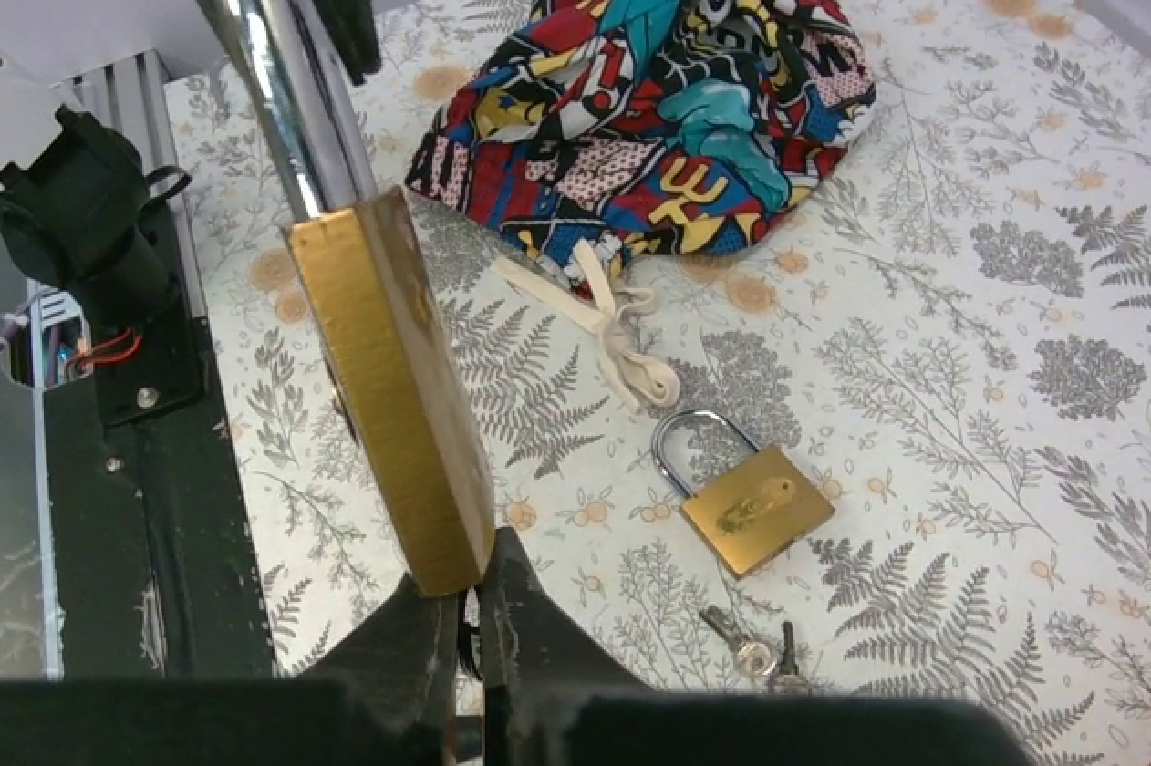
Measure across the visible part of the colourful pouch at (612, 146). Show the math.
Actual size ≈ 29.4 cm
Edge pixels: (420, 146), (845, 146)
Size in pixels = 845 - 420 = 425 px
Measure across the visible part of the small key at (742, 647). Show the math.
Actual size ≈ 4.3 cm
Edge pixels: (705, 610), (768, 673)
Size in pixels = √((768 - 705)² + (673 - 610)²) = 89 px
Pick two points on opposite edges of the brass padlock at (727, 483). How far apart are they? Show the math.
Actual size ≈ 6.5 cm
Edge pixels: (687, 516), (774, 446)
Size in pixels = √((774 - 687)² + (516 - 446)²) = 112 px
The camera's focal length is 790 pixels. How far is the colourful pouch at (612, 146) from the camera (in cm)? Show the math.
Distance from the camera = focal length × actual size / size in pixels = 790 × 29.4 / 425 = 54.6 cm
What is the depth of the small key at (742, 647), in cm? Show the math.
Distance from the camera = focal length × actual size / size in pixels = 790 × 4.3 / 89 = 38.2 cm
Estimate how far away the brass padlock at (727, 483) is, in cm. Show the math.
Distance from the camera = focal length × actual size / size in pixels = 790 × 6.5 / 112 = 45.8 cm
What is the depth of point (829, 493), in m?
0.44
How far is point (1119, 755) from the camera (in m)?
0.36
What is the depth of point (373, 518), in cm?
46.9
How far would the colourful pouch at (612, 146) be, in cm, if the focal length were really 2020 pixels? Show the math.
Distance from the camera = focal length × actual size / size in pixels = 2020 × 29.4 / 425 = 139.7 cm
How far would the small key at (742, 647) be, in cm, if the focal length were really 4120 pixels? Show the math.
Distance from the camera = focal length × actual size / size in pixels = 4120 × 4.3 / 89 = 199.1 cm
